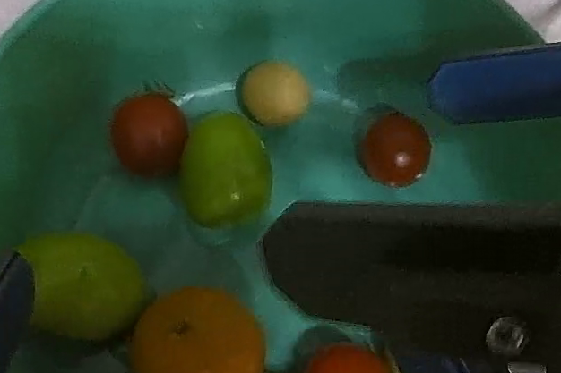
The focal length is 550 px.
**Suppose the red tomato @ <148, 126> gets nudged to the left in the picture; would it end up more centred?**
No

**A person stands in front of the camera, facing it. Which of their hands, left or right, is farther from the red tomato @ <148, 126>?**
Left

